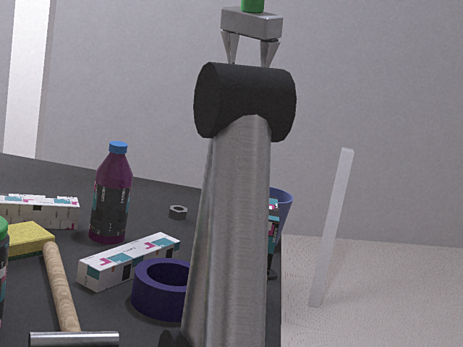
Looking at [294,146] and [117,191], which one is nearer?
[117,191]

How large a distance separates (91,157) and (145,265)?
2.62 meters

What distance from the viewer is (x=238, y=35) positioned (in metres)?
1.61

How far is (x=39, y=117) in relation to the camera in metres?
2.54

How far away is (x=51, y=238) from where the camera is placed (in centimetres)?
127.5

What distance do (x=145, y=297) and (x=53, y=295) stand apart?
0.418 feet

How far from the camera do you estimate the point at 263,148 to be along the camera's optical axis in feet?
2.49

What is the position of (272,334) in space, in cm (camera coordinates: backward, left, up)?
(-115.5, -5.8, -23.0)

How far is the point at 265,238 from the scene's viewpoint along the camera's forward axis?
2.415 feet

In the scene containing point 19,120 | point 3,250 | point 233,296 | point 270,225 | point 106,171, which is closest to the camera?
point 233,296

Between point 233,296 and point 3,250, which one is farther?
point 3,250

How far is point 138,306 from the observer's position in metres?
1.15

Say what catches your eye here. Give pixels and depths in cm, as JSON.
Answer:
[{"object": "hammer", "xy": [66, 311], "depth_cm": 106.7}, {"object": "bottle", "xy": [111, 196], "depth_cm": 132.5}]

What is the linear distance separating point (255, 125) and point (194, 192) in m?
0.92

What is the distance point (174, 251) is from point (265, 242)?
1.974ft

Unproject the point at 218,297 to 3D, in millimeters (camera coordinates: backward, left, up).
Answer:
(-706, 12, -108)

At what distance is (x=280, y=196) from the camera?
1.48 metres

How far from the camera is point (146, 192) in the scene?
1.62 m
